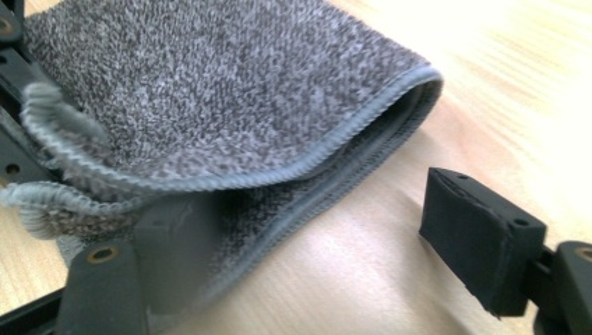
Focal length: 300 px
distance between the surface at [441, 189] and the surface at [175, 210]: 6.6cm
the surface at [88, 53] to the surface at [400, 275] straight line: 14.6cm
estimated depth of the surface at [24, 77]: 7.5cm
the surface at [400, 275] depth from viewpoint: 9.6cm
